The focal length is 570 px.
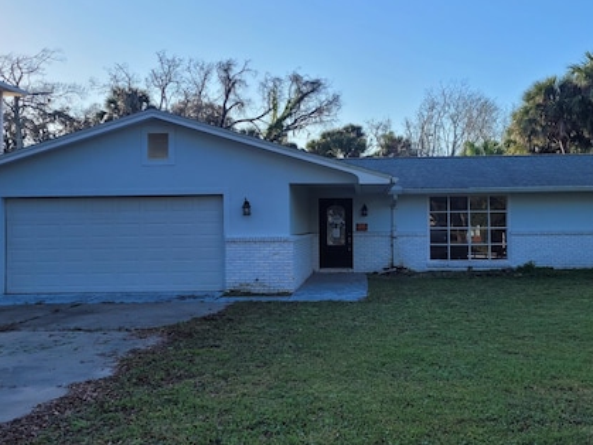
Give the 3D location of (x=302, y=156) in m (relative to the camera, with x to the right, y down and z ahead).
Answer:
(0.13, -1.36, 11.74)

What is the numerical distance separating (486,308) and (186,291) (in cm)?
626

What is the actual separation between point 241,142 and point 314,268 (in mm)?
5746

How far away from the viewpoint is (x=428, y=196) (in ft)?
51.1

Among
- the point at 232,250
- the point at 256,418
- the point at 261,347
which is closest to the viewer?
the point at 256,418

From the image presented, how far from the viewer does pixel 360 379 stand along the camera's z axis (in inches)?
215

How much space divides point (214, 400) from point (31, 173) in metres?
9.37

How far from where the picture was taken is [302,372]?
5816mm

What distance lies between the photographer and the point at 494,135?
34.1 m

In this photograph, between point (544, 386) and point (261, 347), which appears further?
point (261, 347)

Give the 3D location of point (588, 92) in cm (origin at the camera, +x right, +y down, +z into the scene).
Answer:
(1360, -604, 2572)

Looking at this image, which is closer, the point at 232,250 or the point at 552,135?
the point at 232,250

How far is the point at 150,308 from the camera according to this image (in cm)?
1058

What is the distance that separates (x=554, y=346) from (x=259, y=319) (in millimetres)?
4340

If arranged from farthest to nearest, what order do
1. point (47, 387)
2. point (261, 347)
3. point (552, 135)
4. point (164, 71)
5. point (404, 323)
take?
point (164, 71) → point (552, 135) → point (404, 323) → point (261, 347) → point (47, 387)

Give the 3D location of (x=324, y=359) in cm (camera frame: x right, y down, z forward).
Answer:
(32, 150, 632)

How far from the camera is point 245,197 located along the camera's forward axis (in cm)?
1206

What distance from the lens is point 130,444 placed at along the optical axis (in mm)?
4083

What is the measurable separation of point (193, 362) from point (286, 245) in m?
5.72

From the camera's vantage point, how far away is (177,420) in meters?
4.52

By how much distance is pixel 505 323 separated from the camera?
26.7 ft

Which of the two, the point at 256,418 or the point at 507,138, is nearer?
the point at 256,418

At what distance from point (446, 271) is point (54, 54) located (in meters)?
30.5
